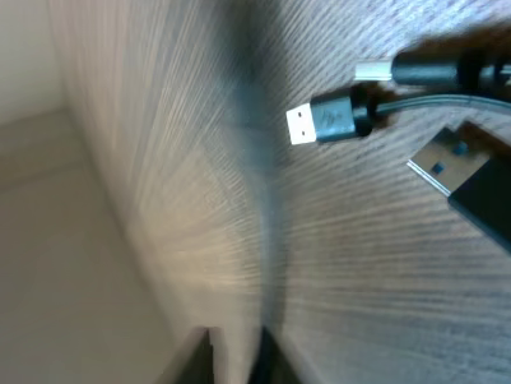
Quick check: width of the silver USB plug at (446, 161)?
12 millimetres.
